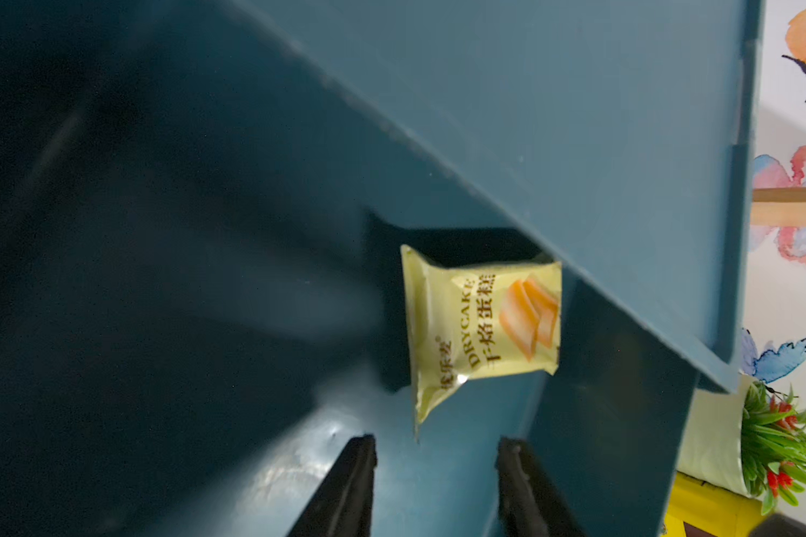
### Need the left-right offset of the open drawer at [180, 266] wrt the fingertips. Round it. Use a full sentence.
Laterally, the open drawer at [180, 266] lies away from the gripper tips by 6cm to the left.

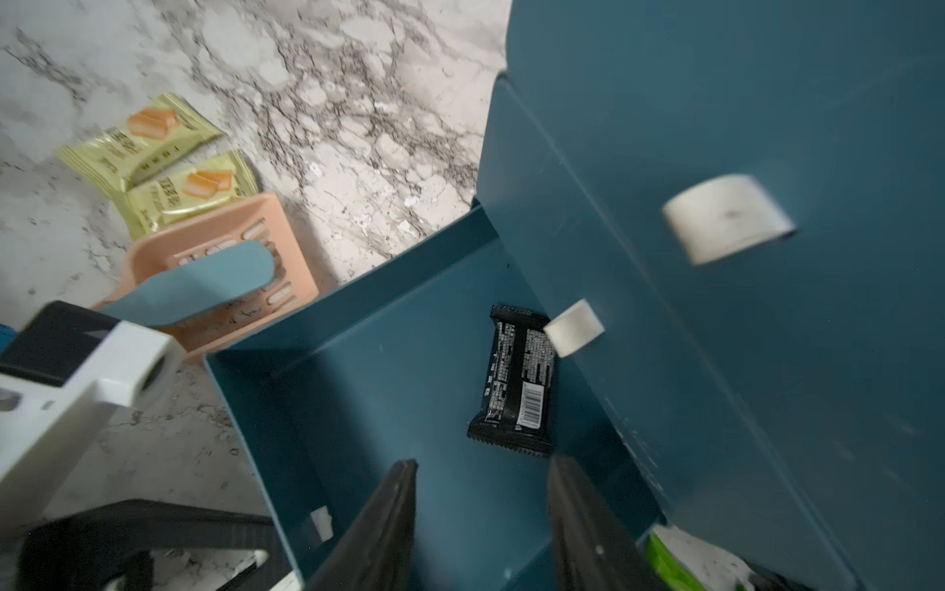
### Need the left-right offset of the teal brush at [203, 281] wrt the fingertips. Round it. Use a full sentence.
Laterally, the teal brush at [203, 281] lies away from the gripper tips by 17cm to the left.

